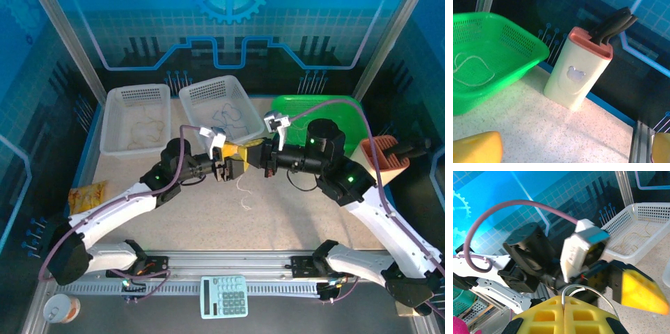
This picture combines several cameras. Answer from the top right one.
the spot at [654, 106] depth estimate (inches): 26.2
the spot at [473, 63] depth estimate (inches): 22.8
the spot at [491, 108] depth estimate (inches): 19.2
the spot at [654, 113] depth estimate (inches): 26.5
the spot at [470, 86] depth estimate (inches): 20.0
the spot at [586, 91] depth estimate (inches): 22.3
